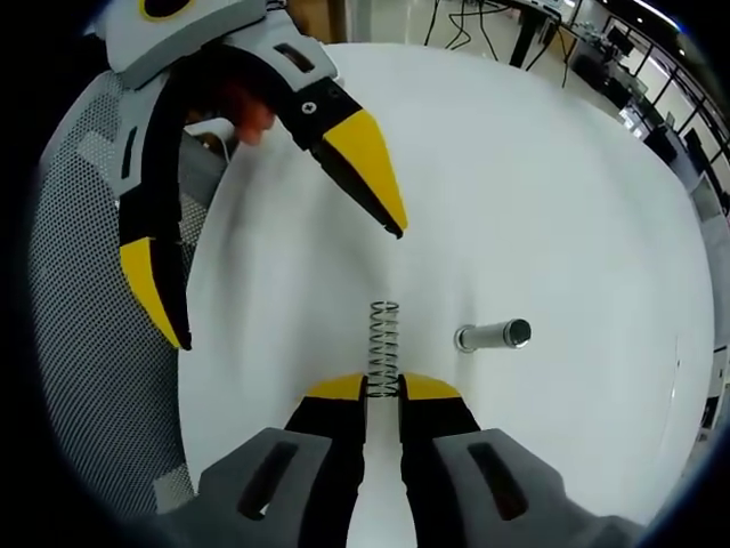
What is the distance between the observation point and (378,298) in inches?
5.50

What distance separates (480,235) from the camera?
0.495 feet

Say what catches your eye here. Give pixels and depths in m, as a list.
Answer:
- spring (383, 341): 0.129 m
- upright metal pin (492, 336): 0.090 m

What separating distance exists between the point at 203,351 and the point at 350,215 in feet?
0.461

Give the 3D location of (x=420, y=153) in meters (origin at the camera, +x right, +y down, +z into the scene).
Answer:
(0.037, -0.094, 0.173)

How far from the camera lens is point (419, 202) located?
159 millimetres

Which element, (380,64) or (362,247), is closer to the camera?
(362,247)

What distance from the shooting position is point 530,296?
0.451 ft

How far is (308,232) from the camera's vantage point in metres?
0.154

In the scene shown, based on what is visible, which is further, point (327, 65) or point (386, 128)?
point (386, 128)

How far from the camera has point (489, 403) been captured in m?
0.118

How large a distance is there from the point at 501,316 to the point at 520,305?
0.018m

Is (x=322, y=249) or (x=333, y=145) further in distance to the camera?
(x=322, y=249)

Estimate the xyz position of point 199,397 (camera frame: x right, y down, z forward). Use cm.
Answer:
(-12.4, 8.9, 12.0)

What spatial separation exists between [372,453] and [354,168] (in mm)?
145

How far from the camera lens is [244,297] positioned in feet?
0.464

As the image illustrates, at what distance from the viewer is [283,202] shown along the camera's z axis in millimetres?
162

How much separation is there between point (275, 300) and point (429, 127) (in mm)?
189
